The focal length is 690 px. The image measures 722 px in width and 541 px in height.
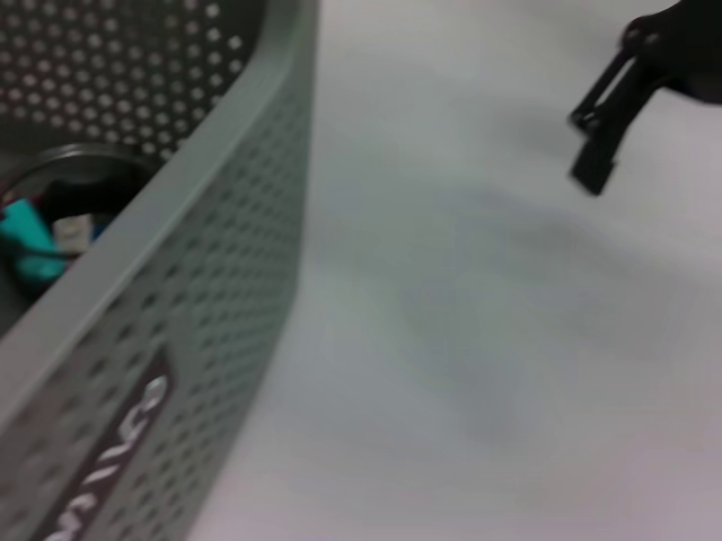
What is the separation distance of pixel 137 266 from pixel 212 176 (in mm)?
31

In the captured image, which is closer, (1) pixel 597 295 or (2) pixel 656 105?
(1) pixel 597 295

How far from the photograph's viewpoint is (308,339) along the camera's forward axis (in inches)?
12.22

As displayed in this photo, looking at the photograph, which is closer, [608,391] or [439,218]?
[608,391]

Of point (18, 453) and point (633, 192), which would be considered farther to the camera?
point (633, 192)

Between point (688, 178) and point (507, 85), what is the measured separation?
0.443ft

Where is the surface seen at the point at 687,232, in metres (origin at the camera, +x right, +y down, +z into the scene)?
(0.187, -0.023, 0.389)

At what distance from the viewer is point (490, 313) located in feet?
1.088

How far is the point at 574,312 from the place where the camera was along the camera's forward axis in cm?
33.8

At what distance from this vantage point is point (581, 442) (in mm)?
288

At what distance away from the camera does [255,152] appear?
0.199 m

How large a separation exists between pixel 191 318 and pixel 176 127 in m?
0.169

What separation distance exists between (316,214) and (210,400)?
0.547 ft

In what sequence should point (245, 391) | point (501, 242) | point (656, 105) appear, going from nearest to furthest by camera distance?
point (245, 391)
point (501, 242)
point (656, 105)

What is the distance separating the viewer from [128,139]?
339 millimetres

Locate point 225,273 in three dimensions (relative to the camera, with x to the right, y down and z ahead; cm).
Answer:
(-3.8, 0.0, 20.2)

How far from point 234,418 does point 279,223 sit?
76 millimetres

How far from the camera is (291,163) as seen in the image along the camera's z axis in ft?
0.798

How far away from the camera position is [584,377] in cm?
31.2

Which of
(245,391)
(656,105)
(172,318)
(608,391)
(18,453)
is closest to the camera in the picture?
(18,453)

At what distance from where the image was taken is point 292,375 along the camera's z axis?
0.972ft

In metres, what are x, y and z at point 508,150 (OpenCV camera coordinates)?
(0.096, -0.077, 0.428)
